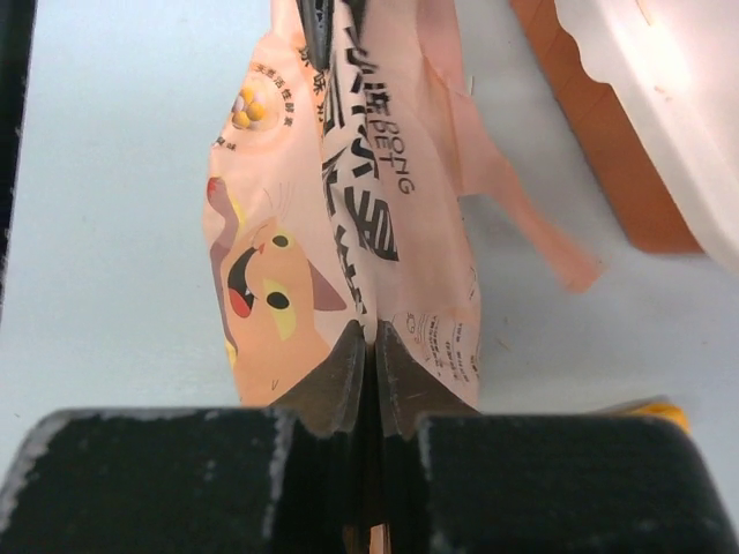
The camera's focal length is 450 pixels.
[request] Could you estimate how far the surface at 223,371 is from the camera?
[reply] approximately 28.1 centimeters
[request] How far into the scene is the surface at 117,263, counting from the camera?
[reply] approximately 28.4 centimeters
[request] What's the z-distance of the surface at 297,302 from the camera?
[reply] approximately 18.6 centimeters
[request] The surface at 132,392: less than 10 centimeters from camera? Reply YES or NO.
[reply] NO
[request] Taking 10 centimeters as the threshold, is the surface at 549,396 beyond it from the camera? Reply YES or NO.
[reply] YES
